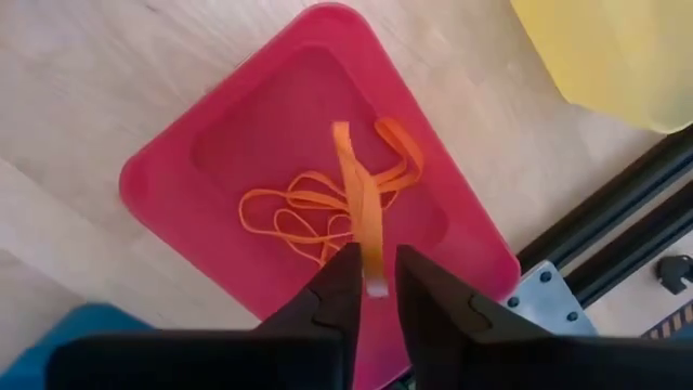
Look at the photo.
Input: The gripper should point straight at the shallow red plastic basket at x=251, y=137. How far must it move in each in-plane direction? A rough figure will do. Say it as you would aloud.
Output: Seven centimetres to the left / two centimetres up.
Input: What's the z-distance of the shallow red plastic basket at x=251, y=137 from the camera? A rough figure will do. Say it as you would aloud.
Output: Twenty-one centimetres.
